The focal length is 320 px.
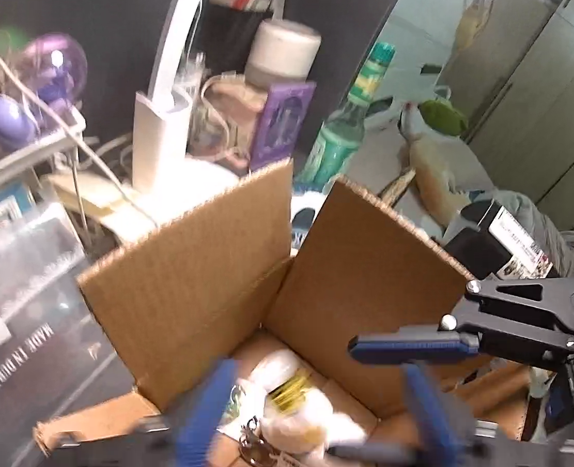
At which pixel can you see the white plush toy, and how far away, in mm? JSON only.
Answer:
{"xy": [311, 441], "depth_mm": 186}

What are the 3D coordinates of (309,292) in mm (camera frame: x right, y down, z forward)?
(17, 44, 237)

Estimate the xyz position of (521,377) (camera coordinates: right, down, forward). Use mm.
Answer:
(129, 75, 127)

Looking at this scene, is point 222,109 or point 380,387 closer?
point 380,387

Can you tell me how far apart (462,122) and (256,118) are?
1.568m

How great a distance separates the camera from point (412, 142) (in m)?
1.075

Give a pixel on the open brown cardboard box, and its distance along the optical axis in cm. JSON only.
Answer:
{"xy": [224, 286], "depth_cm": 17.5}

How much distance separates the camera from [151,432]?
6.7 centimetres

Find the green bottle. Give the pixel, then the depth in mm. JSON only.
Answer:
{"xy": [343, 136], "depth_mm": 344}

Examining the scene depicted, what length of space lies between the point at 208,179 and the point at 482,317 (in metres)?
0.354

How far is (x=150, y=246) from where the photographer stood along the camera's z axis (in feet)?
0.402

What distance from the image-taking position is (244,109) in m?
0.412

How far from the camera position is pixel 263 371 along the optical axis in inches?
10.43

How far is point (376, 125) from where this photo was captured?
3.358 feet

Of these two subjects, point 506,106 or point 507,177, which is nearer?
point 506,106

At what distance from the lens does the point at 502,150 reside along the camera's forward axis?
2106 millimetres

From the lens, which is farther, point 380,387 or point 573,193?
point 573,193

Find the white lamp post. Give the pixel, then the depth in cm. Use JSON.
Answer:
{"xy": [161, 136], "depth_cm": 29.4}

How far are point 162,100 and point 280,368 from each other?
285 mm

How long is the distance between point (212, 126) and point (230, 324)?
0.981 feet

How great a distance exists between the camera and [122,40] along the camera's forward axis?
1.055 ft
